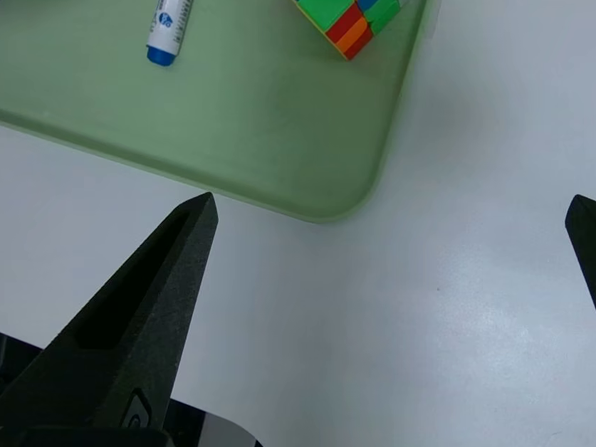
Between the point at (4,414) and the point at (554,198), the one more in the foreground is the point at (4,414).
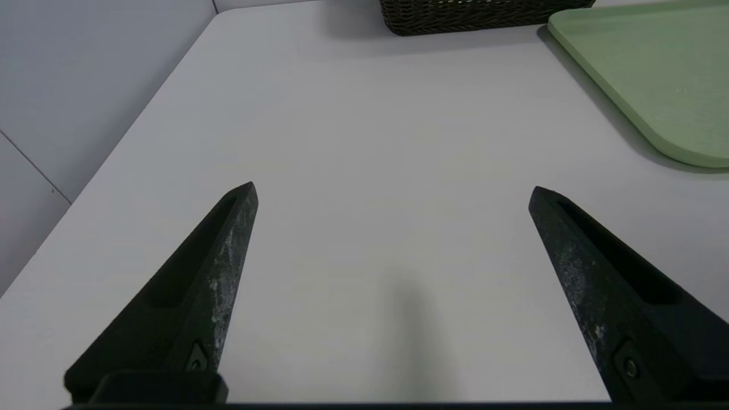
Between the point at (219,276) and the point at (132,133), the one more in the foreground is the point at (219,276).
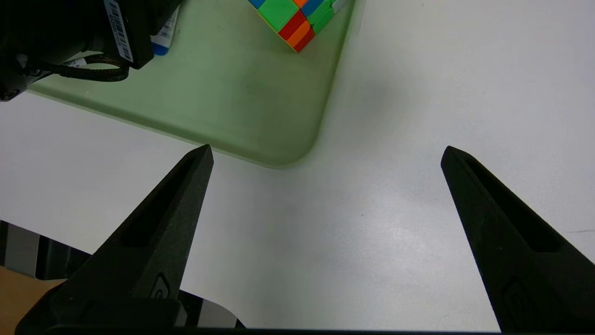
Between the point at (107,261) and the point at (411,215), the one more in the foreground is the point at (107,261).
